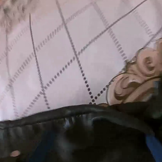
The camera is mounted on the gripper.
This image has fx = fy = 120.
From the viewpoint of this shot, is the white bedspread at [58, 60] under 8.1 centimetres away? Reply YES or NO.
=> NO
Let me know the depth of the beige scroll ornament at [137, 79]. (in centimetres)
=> 13.1
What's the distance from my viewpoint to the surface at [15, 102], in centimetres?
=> 14.9
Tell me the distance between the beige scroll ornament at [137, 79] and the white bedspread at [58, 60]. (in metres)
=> 0.103
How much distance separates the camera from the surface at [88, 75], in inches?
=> 5.5
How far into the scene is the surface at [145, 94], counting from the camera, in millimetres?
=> 126
